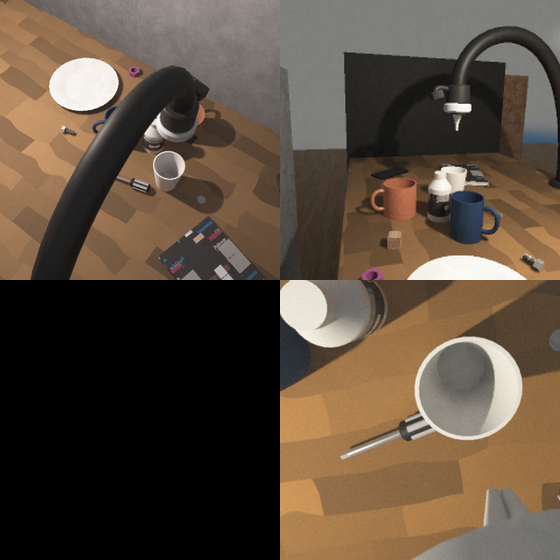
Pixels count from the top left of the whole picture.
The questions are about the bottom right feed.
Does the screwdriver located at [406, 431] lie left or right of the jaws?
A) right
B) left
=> B) left
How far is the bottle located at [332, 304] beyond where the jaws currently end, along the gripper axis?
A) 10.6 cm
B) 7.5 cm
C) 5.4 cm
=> A) 10.6 cm
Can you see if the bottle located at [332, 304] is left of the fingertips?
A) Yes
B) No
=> A) Yes
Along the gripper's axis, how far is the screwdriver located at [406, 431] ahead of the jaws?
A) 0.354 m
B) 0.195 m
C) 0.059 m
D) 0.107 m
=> B) 0.195 m
